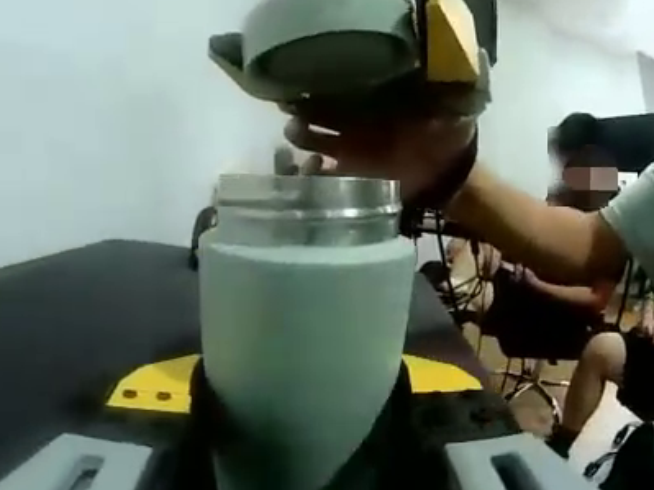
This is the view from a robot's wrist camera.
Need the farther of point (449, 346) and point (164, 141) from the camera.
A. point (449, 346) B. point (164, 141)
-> B
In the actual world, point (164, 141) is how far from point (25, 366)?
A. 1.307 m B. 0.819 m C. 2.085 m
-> B
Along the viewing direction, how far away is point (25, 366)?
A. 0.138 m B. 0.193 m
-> B
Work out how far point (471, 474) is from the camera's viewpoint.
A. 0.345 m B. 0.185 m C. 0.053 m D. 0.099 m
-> C
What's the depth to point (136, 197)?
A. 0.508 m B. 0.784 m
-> B
